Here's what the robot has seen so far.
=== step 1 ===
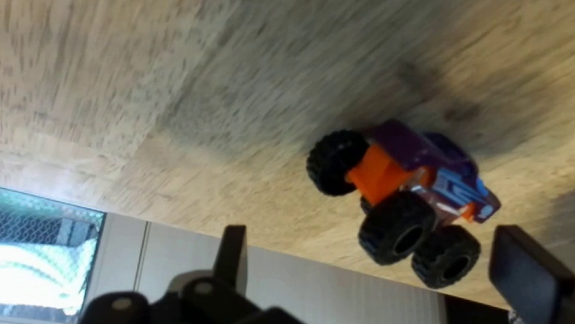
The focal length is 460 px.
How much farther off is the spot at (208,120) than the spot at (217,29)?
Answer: Something like 0.044 metres.
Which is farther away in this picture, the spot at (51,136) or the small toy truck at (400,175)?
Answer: The spot at (51,136).
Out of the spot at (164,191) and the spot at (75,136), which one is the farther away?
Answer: That would be the spot at (164,191).
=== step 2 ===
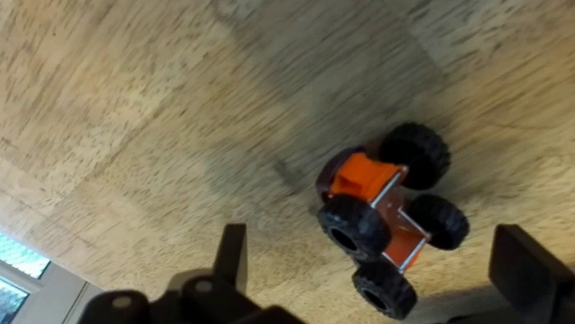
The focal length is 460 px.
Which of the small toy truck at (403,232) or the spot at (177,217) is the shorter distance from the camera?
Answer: That would be the small toy truck at (403,232).
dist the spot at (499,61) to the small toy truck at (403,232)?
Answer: approx 0.079 metres
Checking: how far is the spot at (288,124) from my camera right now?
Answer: 0.197 metres from the camera.
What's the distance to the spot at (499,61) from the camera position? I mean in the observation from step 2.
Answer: Around 0.162 metres.
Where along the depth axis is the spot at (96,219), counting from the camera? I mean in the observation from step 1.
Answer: Estimated at 1.321 metres.
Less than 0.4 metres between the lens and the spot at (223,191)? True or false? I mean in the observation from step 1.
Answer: True
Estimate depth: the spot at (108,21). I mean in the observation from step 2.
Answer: 0.179 metres from the camera.
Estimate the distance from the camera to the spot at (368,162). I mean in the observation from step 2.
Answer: About 0.183 metres from the camera.
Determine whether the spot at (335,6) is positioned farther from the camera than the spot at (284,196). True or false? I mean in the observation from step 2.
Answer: False
